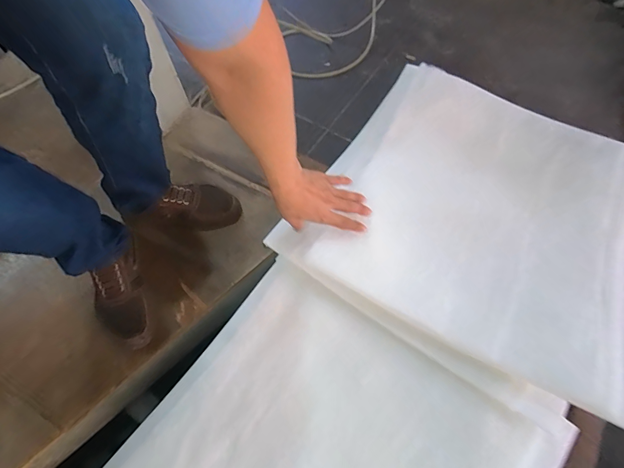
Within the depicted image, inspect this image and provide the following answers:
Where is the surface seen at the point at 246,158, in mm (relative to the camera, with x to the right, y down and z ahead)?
(-174, -198, 927)

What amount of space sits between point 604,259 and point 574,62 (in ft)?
3.878

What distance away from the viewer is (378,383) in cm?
63.3

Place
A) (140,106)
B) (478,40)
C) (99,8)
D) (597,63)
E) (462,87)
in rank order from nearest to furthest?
(99,8) → (140,106) → (462,87) → (597,63) → (478,40)

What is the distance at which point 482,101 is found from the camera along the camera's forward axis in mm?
797

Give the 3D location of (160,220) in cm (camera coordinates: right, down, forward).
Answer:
(-34.7, -3.1, 80.8)

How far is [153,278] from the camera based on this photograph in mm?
769

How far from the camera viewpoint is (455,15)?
161.8 cm

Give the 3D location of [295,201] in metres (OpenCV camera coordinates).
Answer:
(-0.027, -0.051, 0.562)

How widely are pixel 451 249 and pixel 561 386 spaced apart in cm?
27.7

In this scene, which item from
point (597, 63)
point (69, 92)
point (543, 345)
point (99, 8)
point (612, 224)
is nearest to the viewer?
point (99, 8)

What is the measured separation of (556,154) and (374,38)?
43.21 inches

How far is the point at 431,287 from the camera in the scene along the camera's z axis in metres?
0.628

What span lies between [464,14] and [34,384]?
203.0 cm

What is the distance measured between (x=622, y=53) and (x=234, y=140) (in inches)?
61.48

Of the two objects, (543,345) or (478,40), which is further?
(478,40)

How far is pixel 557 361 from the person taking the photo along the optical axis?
21.75 inches

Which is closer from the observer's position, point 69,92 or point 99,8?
point 99,8

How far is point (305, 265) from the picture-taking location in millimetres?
664

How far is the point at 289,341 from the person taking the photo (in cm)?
65.4

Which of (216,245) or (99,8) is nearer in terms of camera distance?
(99,8)

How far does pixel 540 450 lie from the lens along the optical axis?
557 mm

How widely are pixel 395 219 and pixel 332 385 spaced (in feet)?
1.127
